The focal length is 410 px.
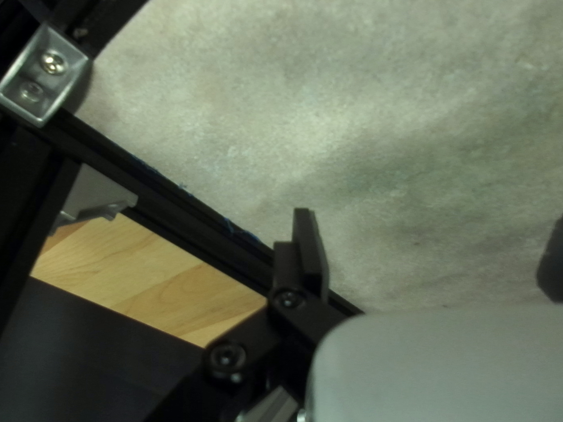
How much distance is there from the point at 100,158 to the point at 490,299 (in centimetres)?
26.8

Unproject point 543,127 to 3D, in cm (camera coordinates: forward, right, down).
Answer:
(18.3, 10.9, -3.5)

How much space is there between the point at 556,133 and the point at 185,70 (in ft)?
0.513

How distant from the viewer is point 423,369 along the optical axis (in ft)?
0.234

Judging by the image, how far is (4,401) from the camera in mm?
416

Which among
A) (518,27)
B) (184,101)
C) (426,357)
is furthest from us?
(184,101)

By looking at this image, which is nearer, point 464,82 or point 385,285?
point 464,82

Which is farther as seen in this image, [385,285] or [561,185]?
[385,285]

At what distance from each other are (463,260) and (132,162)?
200 mm

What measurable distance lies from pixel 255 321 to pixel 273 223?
0.130m

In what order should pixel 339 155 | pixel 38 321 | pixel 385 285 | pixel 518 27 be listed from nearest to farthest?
pixel 518 27 → pixel 339 155 → pixel 385 285 → pixel 38 321

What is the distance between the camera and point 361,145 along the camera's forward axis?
0.625 ft

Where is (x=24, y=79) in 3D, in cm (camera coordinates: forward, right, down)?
(15.2, -9.7, -5.0)

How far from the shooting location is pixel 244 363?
0.308ft

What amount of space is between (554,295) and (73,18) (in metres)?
0.194

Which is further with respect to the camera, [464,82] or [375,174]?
[375,174]

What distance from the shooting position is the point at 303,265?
0.379ft

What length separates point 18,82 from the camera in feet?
0.493

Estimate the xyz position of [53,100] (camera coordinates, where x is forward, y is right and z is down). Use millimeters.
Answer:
(155, -87, -42)

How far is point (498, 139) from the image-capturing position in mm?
188

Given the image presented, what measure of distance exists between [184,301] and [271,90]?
0.200 metres

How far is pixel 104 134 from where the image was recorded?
18.4 centimetres

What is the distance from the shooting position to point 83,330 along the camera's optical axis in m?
0.499
